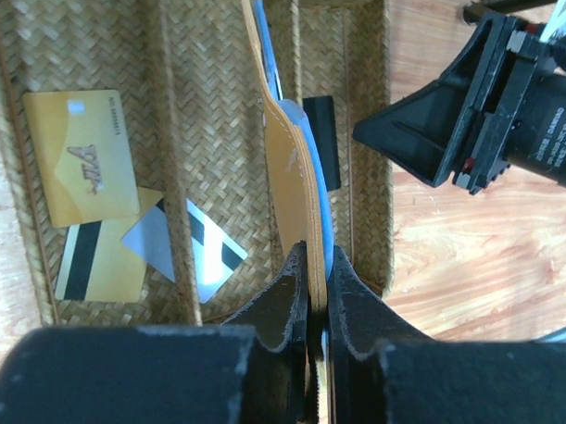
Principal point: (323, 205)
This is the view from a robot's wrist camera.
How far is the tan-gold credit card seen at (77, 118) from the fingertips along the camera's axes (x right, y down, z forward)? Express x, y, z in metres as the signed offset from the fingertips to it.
(-0.157, -0.073, 0.106)
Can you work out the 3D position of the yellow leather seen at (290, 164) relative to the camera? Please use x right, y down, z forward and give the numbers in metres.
(-0.011, -0.013, 0.128)
